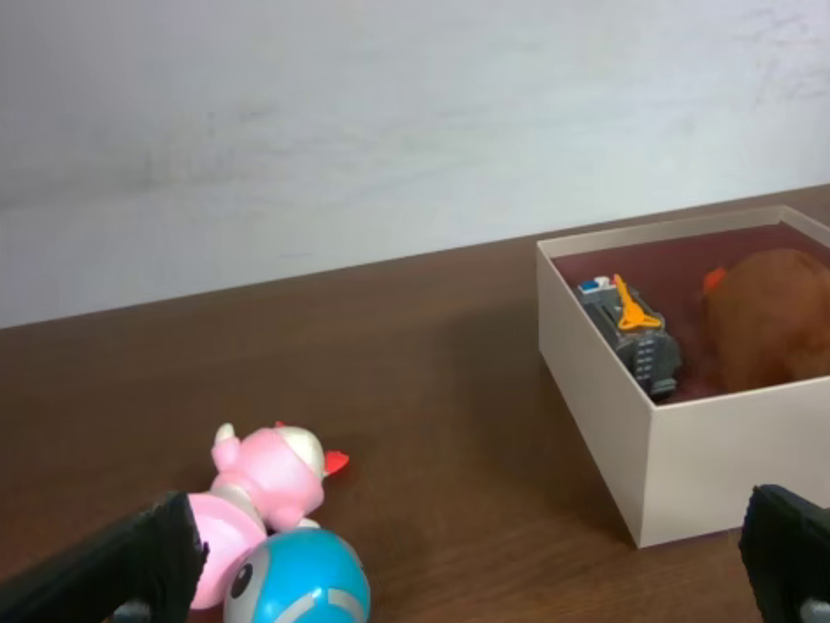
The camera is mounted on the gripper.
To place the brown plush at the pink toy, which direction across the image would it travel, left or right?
Left.
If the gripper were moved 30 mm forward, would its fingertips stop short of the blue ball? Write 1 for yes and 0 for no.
1
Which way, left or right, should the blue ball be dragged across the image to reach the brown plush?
Right.
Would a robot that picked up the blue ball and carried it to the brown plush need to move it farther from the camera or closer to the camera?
Farther.
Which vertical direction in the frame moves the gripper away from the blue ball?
Up.
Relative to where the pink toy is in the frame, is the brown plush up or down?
Up.
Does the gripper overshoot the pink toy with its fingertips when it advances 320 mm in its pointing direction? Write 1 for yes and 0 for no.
1
